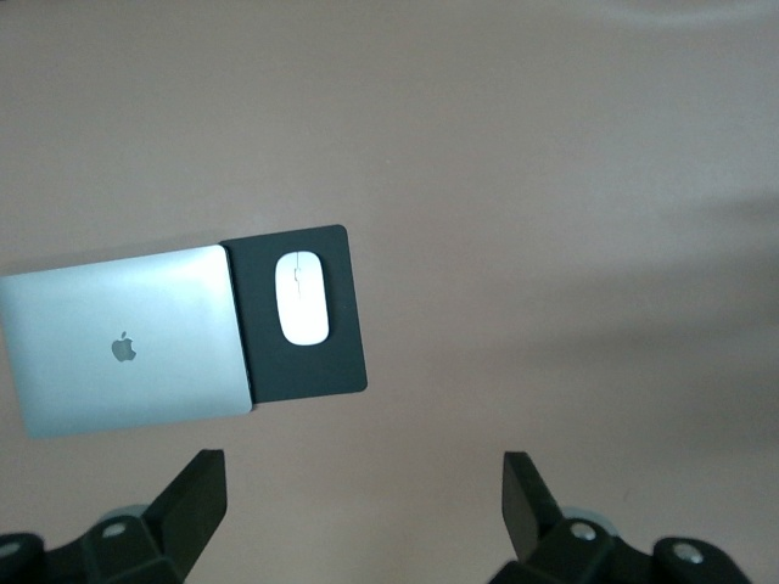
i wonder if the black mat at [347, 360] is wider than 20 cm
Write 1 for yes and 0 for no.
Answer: 0
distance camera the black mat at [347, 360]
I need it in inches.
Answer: About 23.0 in.
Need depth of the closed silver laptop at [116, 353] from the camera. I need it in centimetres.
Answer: The camera is 58.9 cm from the closed silver laptop at [116, 353].
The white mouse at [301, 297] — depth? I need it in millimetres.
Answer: That's 574 mm.
